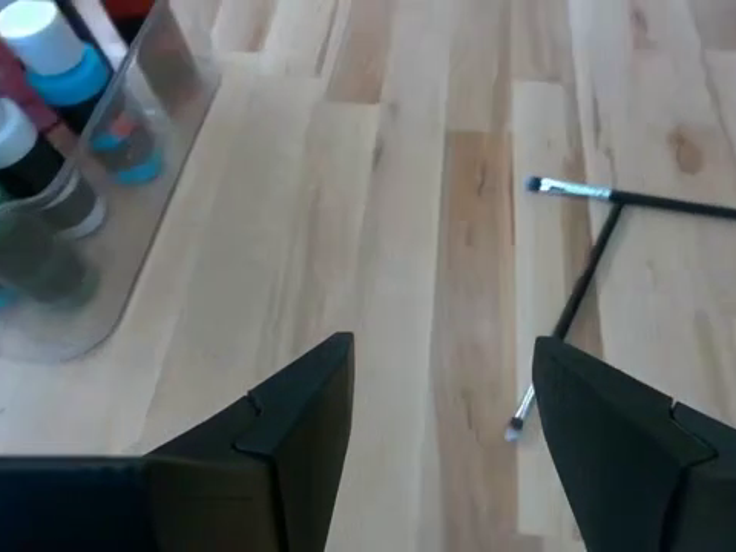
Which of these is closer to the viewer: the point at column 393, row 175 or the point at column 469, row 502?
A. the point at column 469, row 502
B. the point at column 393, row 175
A
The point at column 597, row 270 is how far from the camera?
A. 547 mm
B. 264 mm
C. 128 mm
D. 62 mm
B
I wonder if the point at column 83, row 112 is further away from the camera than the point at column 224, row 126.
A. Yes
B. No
B
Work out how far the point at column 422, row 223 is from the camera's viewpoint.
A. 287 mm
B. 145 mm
A
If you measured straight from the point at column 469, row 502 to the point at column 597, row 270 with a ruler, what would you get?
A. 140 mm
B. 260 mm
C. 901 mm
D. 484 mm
A
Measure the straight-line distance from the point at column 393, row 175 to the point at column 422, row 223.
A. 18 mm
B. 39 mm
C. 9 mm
B
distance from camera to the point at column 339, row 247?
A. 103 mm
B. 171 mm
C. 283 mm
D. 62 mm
C
